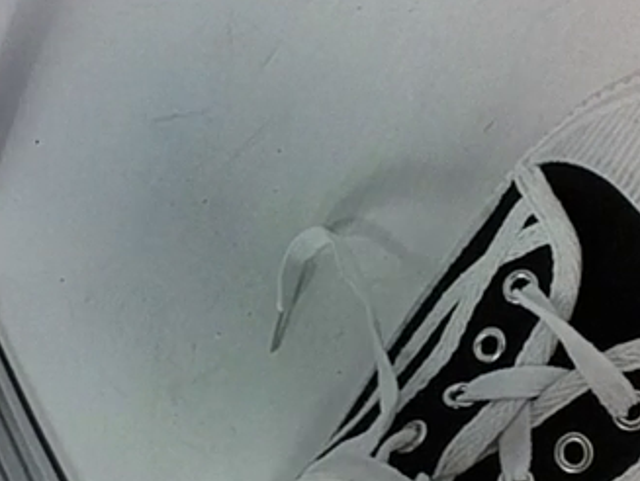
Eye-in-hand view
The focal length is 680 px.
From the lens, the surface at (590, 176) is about 0.150 metres away.
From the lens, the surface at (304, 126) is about 0.267 metres away.
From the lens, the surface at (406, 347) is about 0.171 metres away.
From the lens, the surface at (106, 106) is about 0.373 metres away.
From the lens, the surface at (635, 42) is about 0.183 metres away.
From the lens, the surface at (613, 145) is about 0.146 metres away.
